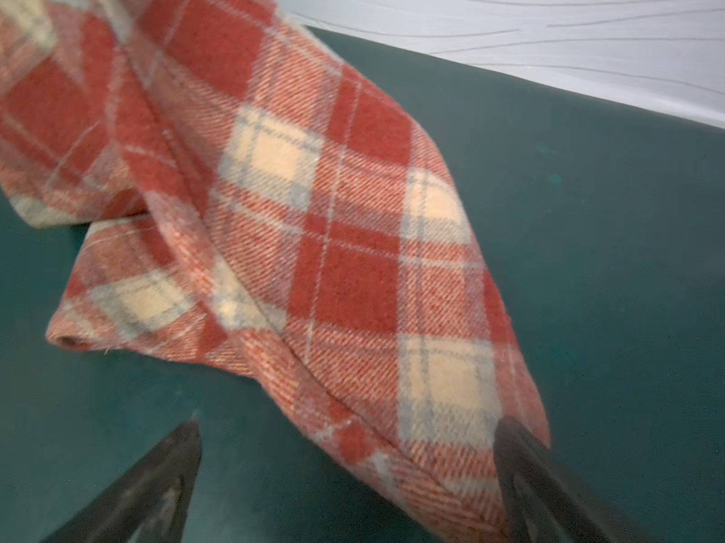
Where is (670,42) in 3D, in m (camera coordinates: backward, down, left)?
(-0.351, -0.238, -0.338)

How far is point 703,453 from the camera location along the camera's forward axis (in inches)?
7.48

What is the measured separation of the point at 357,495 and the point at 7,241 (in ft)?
0.955

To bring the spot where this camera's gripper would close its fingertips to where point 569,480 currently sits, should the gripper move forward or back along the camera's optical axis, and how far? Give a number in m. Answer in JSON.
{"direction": "back", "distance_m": 0.022}

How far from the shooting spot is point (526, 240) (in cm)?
26.0

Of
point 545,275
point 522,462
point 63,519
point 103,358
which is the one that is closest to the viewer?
point 522,462

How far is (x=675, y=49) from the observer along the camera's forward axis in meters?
0.354

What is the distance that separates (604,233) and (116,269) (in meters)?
0.378

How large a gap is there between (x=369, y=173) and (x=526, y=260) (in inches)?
5.76

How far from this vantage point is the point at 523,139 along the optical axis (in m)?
0.335

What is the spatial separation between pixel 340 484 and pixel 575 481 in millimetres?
122

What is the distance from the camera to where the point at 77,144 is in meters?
0.158

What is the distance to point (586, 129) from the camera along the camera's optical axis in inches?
14.05

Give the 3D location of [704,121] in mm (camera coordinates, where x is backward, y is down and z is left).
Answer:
(-386, -170, -408)

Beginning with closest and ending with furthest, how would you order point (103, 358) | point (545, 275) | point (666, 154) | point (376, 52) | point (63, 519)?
point (63, 519)
point (103, 358)
point (545, 275)
point (666, 154)
point (376, 52)

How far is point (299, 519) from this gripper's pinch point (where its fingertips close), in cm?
9.0

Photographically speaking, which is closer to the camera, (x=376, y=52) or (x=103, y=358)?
(x=103, y=358)

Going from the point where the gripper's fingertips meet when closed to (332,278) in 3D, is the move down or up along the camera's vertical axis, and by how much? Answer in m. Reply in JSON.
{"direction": "up", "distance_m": 0.045}

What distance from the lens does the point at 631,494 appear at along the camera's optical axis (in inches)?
6.88

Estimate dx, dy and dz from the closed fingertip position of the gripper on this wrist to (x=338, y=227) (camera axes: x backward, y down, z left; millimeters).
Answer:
(-79, -72, 7)

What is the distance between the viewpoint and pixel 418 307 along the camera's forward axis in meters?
0.177

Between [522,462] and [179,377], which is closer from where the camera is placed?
[522,462]

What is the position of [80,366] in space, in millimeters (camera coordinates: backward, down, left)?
(-173, 53, 168)

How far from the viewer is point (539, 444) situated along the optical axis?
0.084 metres

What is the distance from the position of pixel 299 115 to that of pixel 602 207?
0.926 feet

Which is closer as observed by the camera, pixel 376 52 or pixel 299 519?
pixel 299 519

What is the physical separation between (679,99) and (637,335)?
342 mm
